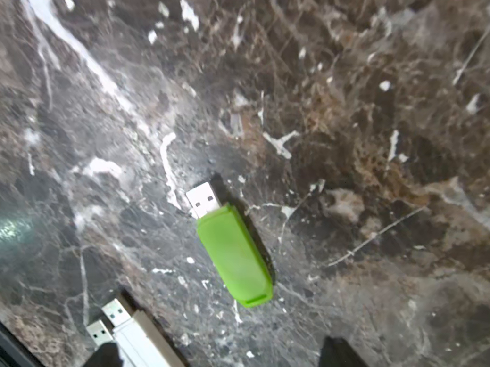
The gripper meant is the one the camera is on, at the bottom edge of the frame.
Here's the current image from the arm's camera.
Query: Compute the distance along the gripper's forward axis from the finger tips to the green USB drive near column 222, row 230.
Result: 4.7 cm
